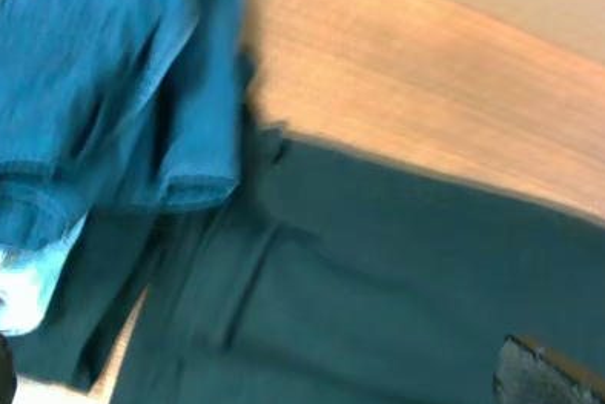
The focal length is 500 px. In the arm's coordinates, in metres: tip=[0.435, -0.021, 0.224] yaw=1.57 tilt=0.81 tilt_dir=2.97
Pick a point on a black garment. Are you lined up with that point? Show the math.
Black garment: pixel (341, 291)
Where the gripper would land if lowered vertically: (190, 359)
Offset right in the image ≈ 0.098 m
Offset up in the image ≈ 0.044 m
Image right, in the arm's axes = (cos(yaw), sin(yaw)) = (cos(1.57), sin(1.57)) = (0.001, 1.000)
Image up, in the arm's axes = (-sin(yaw), cos(yaw)) = (-1.000, 0.001)
Move = offset right × image right + offset up × image up = 0.098 × (0.001, 1.000) + 0.044 × (-1.000, 0.001) = (-0.044, 0.098) m
Target = tip + move = (0.435, -0.021) + (-0.044, 0.098) = (0.391, 0.077) m
Distance to move = √((-0.044)² + 0.098²) = 0.107 m
Lined up (within 0.02 m)? 0.107 ≥ 0.02, so no
